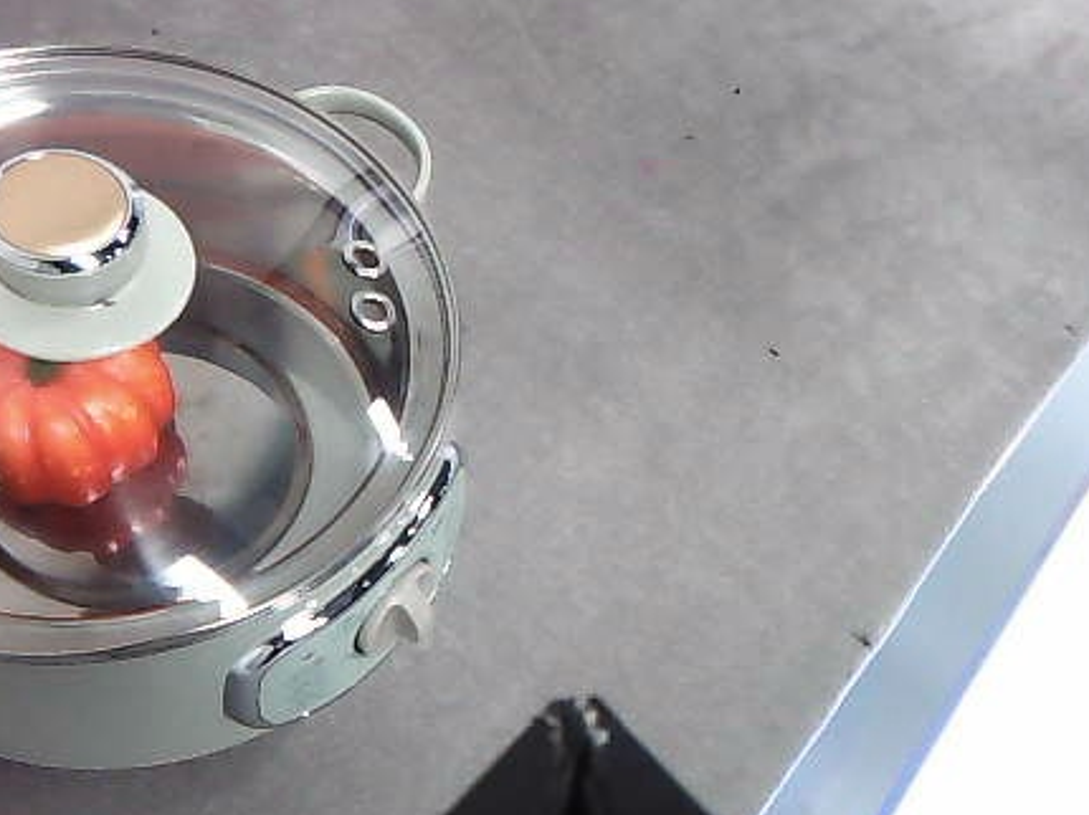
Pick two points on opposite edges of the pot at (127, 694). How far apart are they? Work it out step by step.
Real size ≈ 26.5 cm
Opposite edges: (107, 49), (107, 768)
Apparent size = 768 - 49 = 719 px
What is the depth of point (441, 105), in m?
0.64
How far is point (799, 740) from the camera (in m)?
0.51
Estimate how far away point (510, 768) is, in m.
0.11
